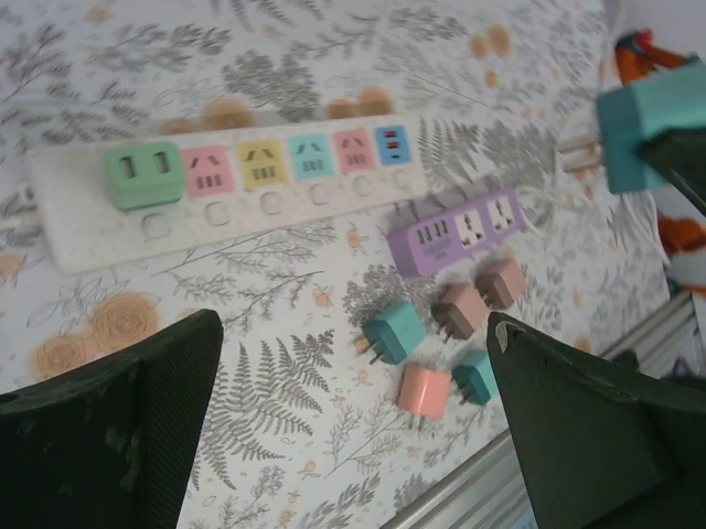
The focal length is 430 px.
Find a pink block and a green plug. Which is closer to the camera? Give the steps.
Pink block: pixel (425, 390), depth ~ 39.4 cm
Green plug: pixel (146, 173), depth ~ 24.0 cm
Compare the depths: 24.0 < 39.4
Closer to the camera: green plug
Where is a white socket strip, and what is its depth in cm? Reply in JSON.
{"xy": [92, 236], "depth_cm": 26.6}
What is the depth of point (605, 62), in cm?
63.0
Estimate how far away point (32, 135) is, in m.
0.279
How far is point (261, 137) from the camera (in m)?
0.326
